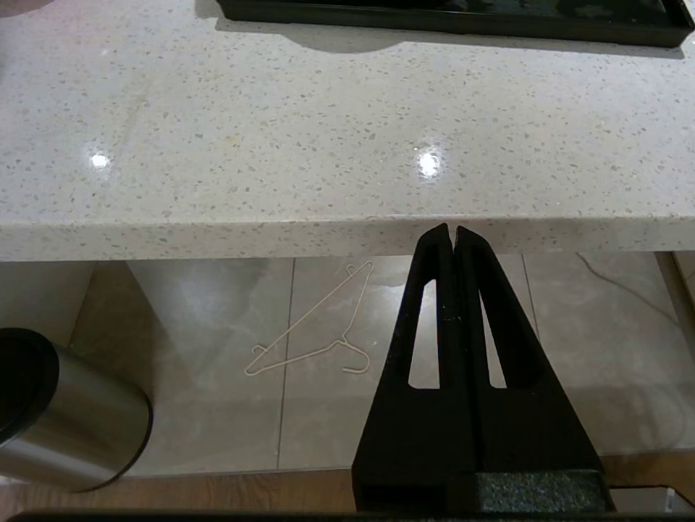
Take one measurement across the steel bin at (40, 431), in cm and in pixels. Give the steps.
Real size ≈ 26.5 cm
Opposite edges: (31, 482), (58, 345)
Size in the image = √((58 - 31)² + (482 - 345)²) = 140 px
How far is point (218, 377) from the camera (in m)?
1.125
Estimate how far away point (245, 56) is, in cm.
34.1
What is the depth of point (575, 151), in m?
0.310
